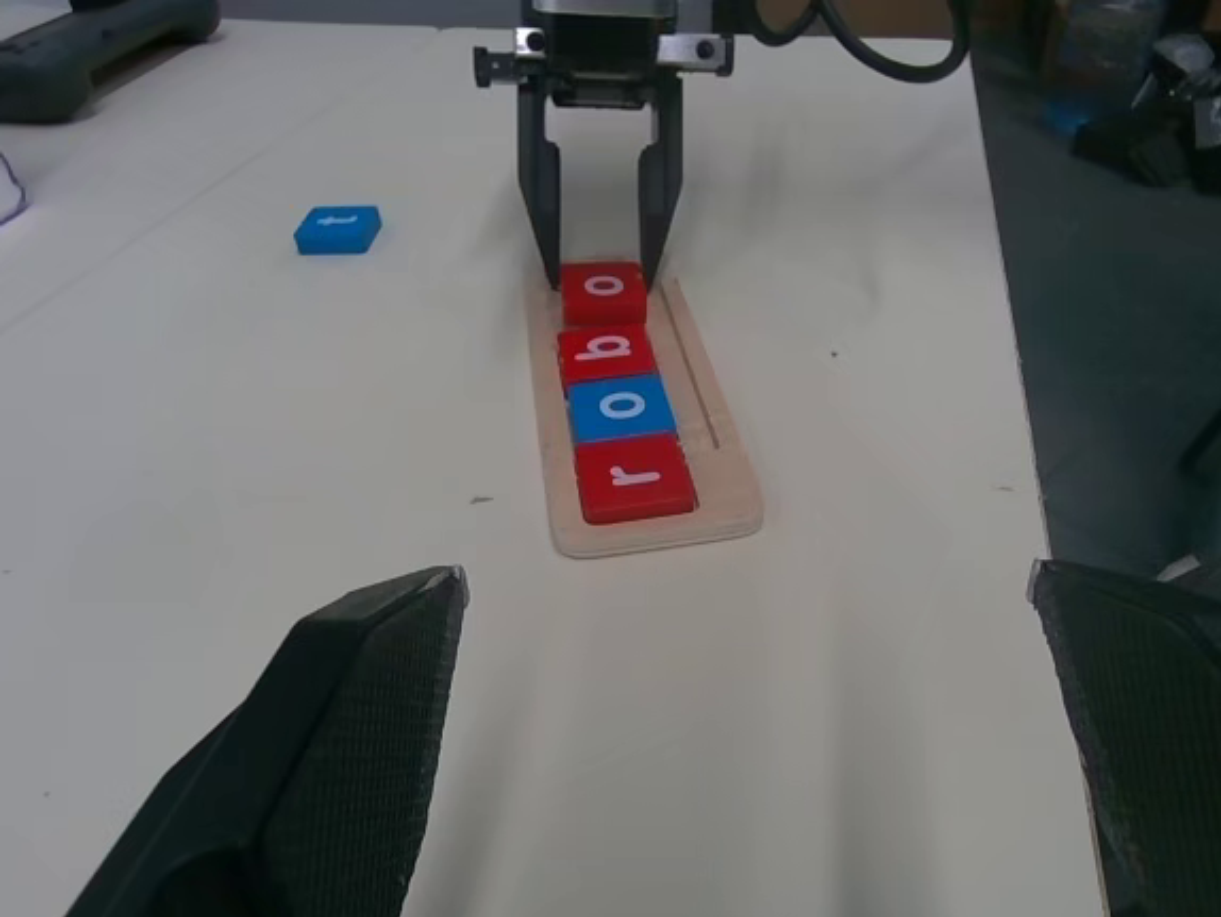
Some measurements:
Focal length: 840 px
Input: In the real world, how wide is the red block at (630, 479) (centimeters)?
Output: Something like 3.4 cm.
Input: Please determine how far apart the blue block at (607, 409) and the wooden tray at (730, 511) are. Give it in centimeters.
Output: roughly 5.9 cm
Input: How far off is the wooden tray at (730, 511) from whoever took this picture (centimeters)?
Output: 25.9 cm or so.
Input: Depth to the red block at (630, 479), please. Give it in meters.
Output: Roughly 0.259 m.
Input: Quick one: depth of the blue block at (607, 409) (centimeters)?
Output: About 28.5 cm from the camera.
